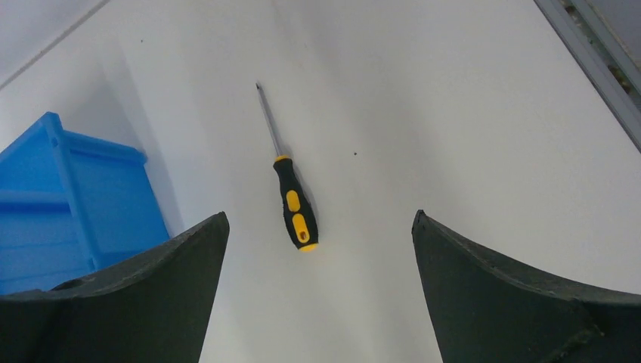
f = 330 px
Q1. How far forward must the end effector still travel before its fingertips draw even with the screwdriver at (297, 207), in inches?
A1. 4.1 inches

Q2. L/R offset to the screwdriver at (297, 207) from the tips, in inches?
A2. 0.9 inches to the left

